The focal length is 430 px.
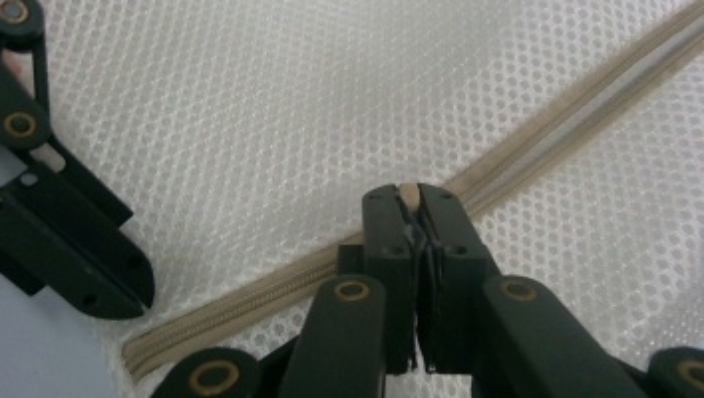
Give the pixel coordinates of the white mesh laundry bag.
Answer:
(277, 86)

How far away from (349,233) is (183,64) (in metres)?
0.084

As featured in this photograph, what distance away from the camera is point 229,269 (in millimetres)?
99

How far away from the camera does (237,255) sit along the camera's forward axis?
0.331 ft

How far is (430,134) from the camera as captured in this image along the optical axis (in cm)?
13.5

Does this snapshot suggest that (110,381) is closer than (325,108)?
Yes

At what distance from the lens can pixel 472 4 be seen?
0.153 m

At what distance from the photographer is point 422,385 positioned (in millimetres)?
92

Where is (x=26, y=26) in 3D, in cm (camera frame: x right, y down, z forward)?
(-6.4, -3.4, 8.7)

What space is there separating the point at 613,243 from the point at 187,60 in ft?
0.453

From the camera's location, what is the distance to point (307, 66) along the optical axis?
14.7 cm

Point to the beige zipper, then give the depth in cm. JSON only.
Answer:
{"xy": [565, 124], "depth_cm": 13.5}

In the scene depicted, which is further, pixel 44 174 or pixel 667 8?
pixel 667 8

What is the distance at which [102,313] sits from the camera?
0.096 metres

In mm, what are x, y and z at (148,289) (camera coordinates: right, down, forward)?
(-48, 21, 103)

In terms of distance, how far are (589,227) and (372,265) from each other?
6.8 cm

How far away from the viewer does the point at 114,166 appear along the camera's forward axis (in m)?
0.128

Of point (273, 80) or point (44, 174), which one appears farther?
point (273, 80)

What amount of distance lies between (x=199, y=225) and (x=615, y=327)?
0.109 meters
